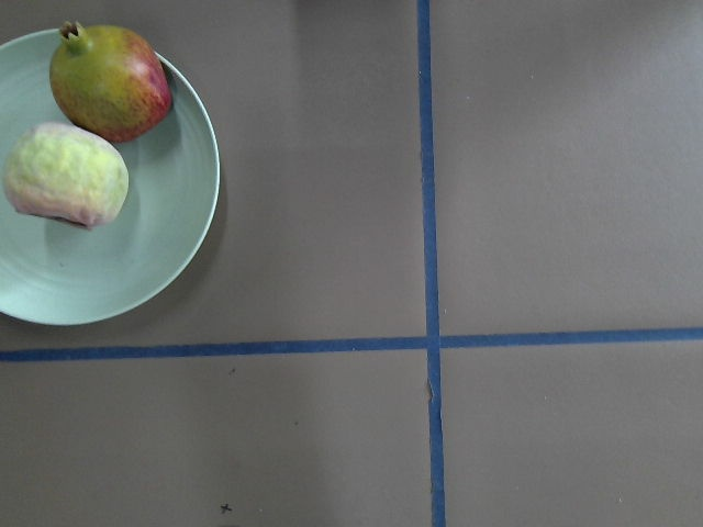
The real-world distance between the point at (385, 294) and the point at (382, 385) is approximately 72 millimeters.
The real-world distance between the point at (412, 440) and the point at (180, 164) is approximately 284 millimeters.
The real-world distance between the point at (640, 87) and the point at (490, 136) is approximately 131 millimeters.
From the look of it, the point at (490, 136) is 414 millimeters from the camera.
The point at (408, 350) is at a depth of 405 millimeters.
The z-distance from the camera to the point at (385, 294) is 407 millimeters.
The point at (412, 440) sits 401 millimeters from the camera.
The point at (180, 164) sits 397 millimeters from the camera.
